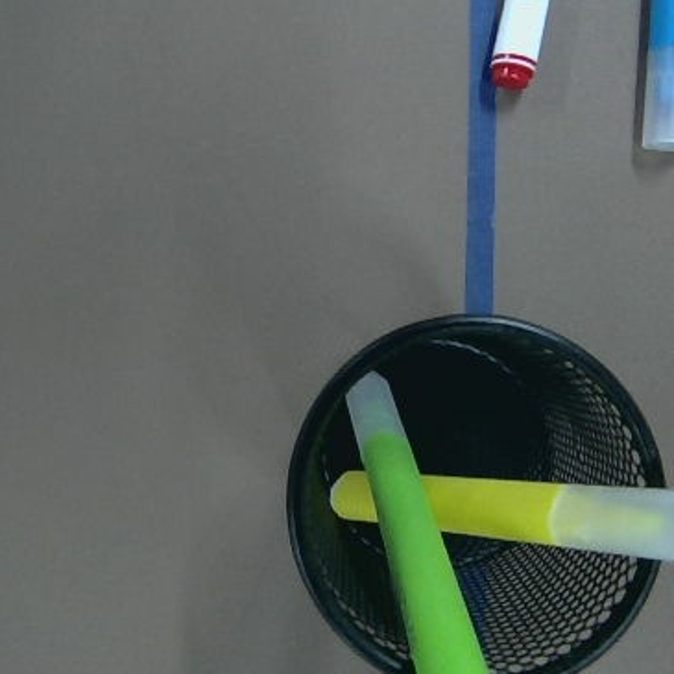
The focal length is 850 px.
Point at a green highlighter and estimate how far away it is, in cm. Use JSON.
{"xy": [444, 649], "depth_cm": 16.6}
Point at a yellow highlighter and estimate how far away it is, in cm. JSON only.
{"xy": [641, 521], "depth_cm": 19.0}
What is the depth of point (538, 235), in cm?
30.5
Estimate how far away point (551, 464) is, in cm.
28.9
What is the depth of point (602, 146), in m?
0.308
